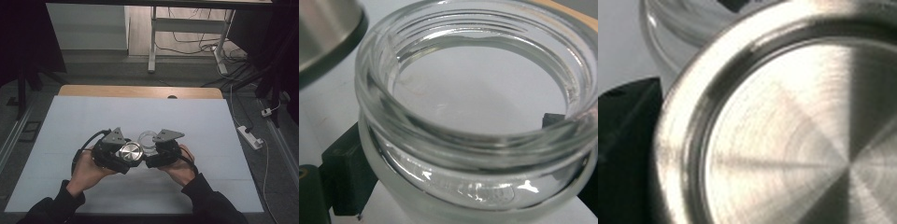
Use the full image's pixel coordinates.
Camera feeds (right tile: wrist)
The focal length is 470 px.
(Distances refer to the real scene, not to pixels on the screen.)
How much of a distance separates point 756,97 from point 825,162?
0.059 feet

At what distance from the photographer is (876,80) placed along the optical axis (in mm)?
86

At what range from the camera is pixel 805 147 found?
0.084 m

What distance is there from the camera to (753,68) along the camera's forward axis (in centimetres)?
9.1

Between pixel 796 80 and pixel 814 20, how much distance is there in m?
0.012

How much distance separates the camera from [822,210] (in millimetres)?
80

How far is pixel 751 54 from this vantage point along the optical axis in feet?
0.300

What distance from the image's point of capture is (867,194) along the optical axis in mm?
80

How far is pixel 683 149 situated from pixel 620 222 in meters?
0.016

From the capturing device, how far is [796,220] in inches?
3.15

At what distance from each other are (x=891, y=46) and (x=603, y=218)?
60 mm

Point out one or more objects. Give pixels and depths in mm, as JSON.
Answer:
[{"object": "lid", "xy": [852, 186], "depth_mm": 80}]

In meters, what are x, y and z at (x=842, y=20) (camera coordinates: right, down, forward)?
(0.018, -0.018, 0.090)

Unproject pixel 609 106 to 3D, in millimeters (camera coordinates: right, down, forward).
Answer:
(-26, -1, 95)

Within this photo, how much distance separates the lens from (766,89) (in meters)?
0.089
